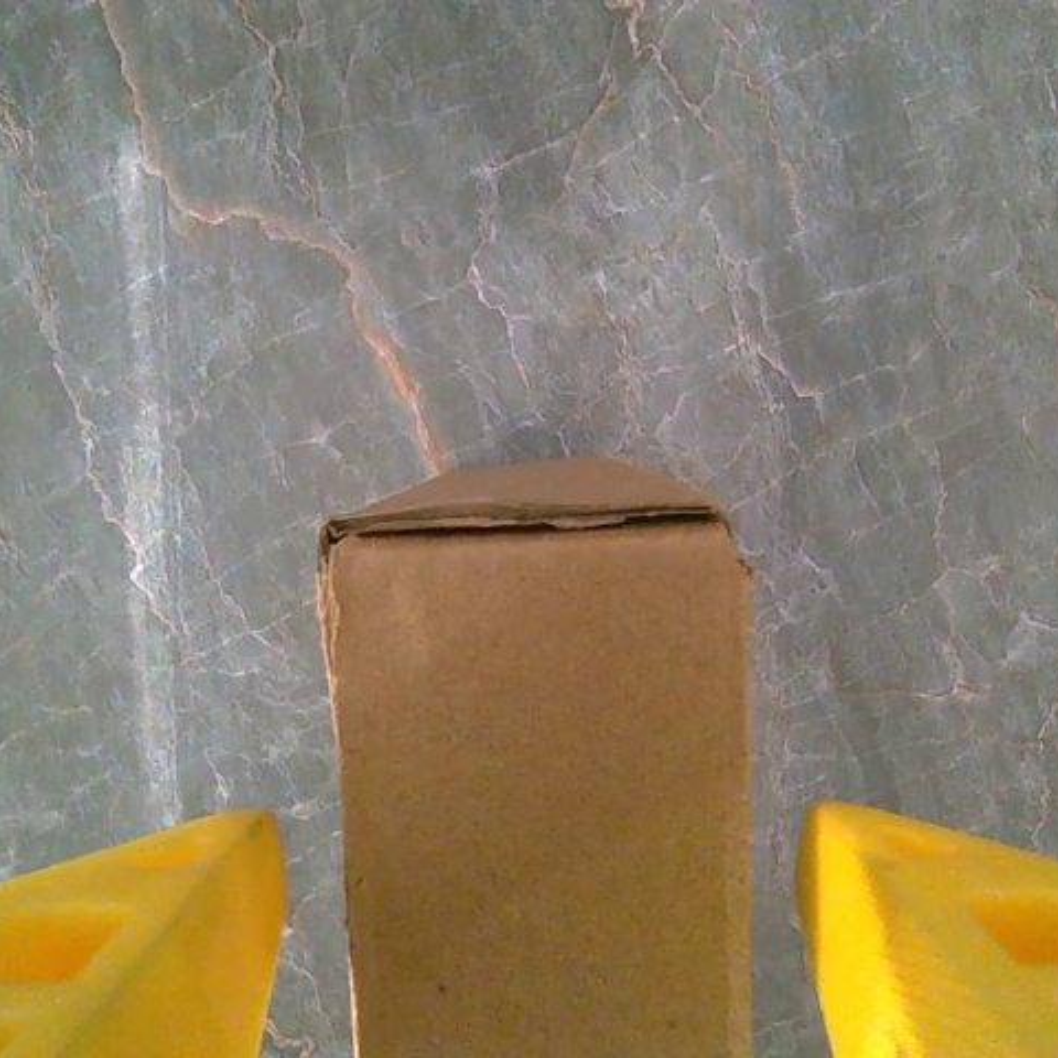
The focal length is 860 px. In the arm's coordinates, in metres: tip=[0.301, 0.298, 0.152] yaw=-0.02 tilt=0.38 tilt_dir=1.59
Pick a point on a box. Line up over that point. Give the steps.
Box: at (536, 622)
Where the gripper would land: (536, 845)
Gap right in the image: about 0.000 m
Gap up in the image: about 0.026 m
Image right, in the arm's axes = (cos(yaw), sin(yaw)) = (cos(-0.02), sin(-0.02)) = (1.000, -0.020)
Image up, in the arm's axes = (-sin(yaw), cos(yaw)) = (0.020, 1.000)
Move = gap right * image right + gap up * image up = 0.000 * (1.000, -0.020) + 0.026 * (0.020, 1.000) = (0.001, 0.026) m
Target = tip + move = (0.301, 0.298) + (0.001, 0.026) = (0.302, 0.324) m
Length of the move = sqrt(0.001^2 + 0.026^2) = 0.026 m
Lined up to begin with (within 0.02 m)? 0.026 >= 0.02, so no
